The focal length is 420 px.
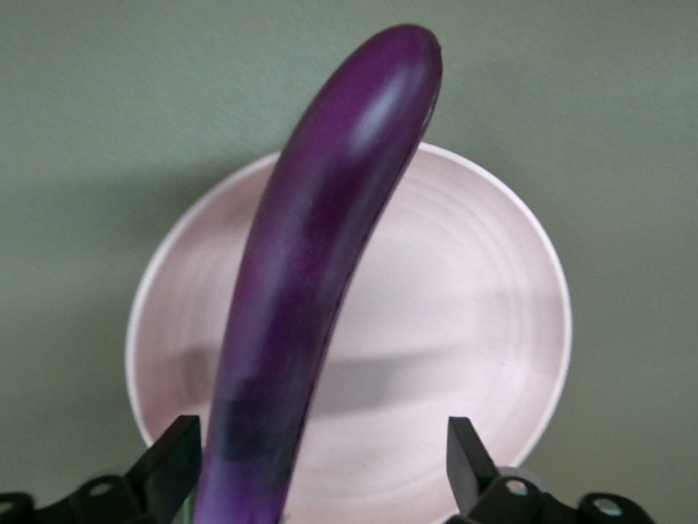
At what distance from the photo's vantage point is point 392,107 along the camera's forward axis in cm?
11.8

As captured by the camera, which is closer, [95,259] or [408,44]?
[408,44]

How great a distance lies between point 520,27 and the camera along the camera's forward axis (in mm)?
183

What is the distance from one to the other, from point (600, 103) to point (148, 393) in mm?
239

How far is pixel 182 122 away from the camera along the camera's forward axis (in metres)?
0.170

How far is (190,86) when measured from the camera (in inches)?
6.60

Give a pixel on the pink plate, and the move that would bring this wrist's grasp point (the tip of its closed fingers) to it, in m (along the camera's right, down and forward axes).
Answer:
(480, 329), offset (0.072, -0.032, 0.039)

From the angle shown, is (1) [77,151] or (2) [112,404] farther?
(2) [112,404]

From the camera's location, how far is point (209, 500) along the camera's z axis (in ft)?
0.478

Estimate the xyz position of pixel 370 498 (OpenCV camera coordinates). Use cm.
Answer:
(0.9, 11.8, 21.5)

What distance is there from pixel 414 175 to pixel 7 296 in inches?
6.99

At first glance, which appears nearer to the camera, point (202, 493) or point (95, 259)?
point (202, 493)

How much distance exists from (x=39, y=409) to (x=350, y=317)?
0.478 feet

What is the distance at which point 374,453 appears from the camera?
21.2 cm

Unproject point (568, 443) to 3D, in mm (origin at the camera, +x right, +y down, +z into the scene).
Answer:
(125, 103, 243)

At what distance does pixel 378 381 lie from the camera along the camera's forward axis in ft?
0.670

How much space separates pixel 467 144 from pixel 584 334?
123 mm

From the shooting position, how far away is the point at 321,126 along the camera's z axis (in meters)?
0.123
